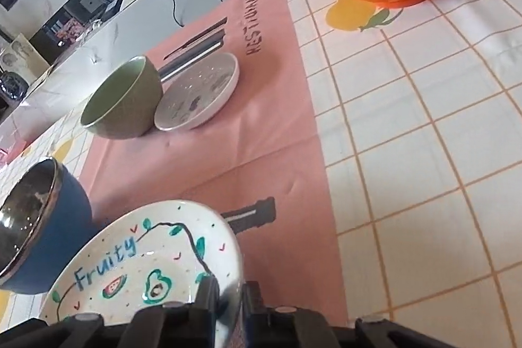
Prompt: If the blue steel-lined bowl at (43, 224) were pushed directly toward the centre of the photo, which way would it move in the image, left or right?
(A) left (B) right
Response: (B)

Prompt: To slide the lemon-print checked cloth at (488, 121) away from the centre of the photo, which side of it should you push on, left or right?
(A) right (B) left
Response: (B)

